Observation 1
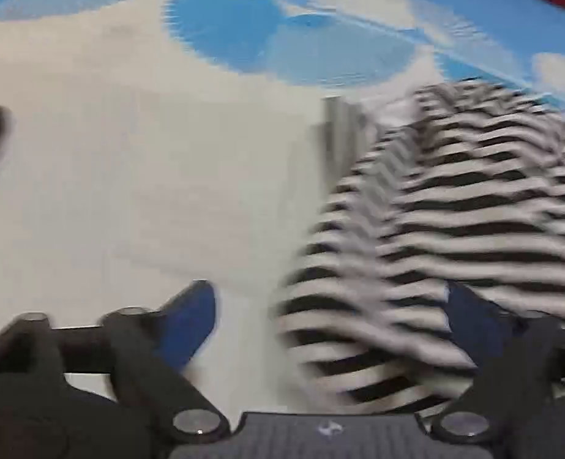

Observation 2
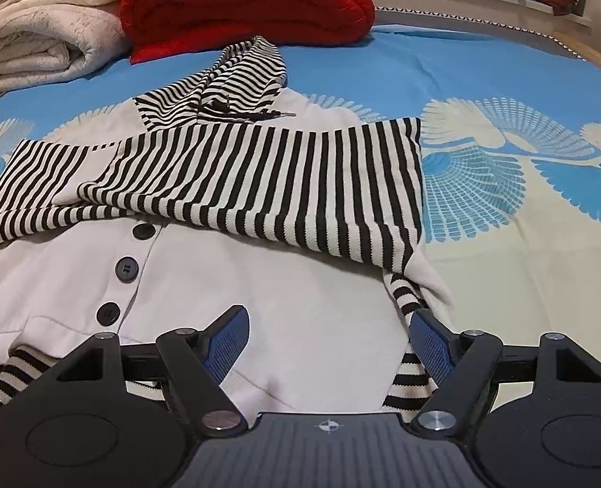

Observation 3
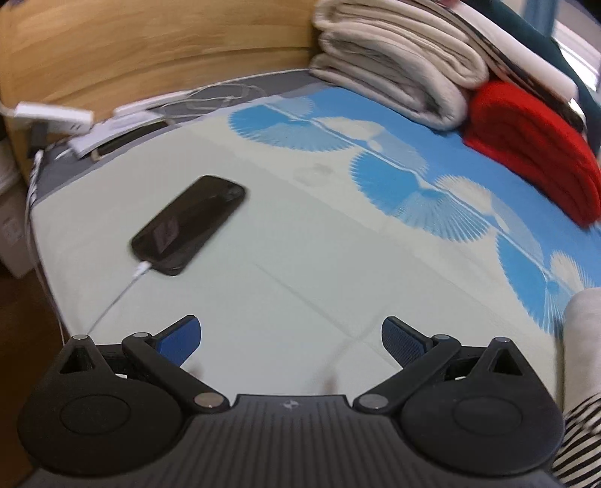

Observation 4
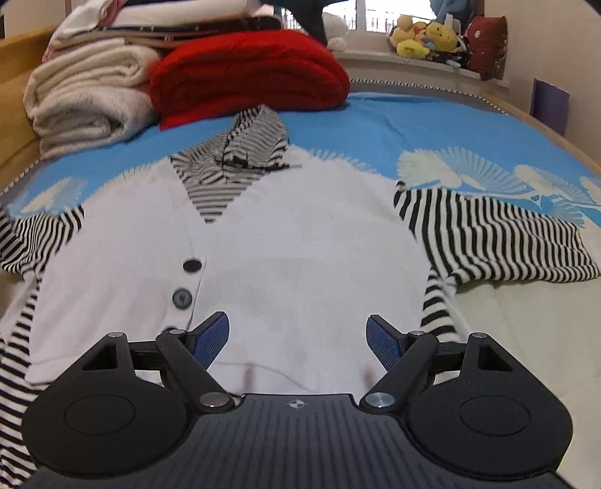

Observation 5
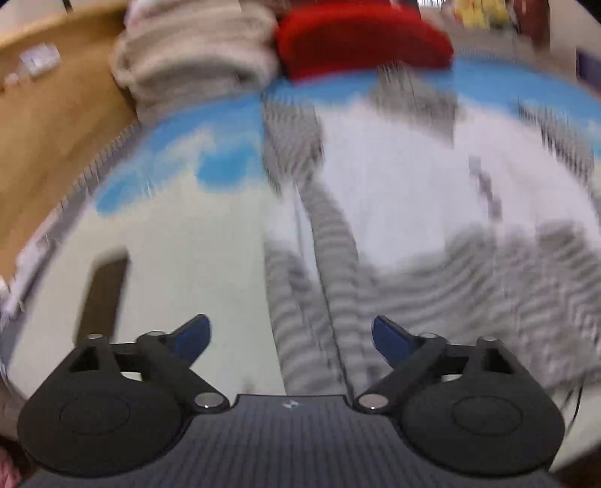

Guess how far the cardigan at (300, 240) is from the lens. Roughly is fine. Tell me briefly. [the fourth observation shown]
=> That's 12 inches.
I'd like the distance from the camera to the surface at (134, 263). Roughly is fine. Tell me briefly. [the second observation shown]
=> The surface at (134, 263) sits about 11 inches away.
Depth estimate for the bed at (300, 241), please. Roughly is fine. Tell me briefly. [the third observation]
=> Maybe 13 inches.
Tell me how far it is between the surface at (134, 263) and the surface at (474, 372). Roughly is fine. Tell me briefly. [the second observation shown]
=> Best guess: 10 inches.
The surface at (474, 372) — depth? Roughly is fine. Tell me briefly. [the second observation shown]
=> I'd say 3 inches.
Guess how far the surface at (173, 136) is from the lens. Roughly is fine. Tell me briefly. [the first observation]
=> Approximately 12 inches.
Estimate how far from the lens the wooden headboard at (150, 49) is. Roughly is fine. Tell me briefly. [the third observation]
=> I'd estimate 18 inches.
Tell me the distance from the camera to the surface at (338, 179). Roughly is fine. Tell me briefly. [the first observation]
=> The surface at (338, 179) sits about 12 inches away.
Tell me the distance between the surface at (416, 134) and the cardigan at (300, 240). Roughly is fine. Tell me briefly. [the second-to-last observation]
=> Around 19 inches, point to point.
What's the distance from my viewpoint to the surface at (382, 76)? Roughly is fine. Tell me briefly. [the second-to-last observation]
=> That's 41 inches.
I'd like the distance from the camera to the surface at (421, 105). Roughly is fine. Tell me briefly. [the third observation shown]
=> Maybe 27 inches.
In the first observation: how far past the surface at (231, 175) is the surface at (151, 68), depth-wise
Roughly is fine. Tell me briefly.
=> Close to 2 inches.
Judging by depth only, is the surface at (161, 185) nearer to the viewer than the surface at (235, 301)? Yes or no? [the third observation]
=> No.
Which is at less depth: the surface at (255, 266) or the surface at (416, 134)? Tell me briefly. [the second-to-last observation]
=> The surface at (255, 266) sits closer.
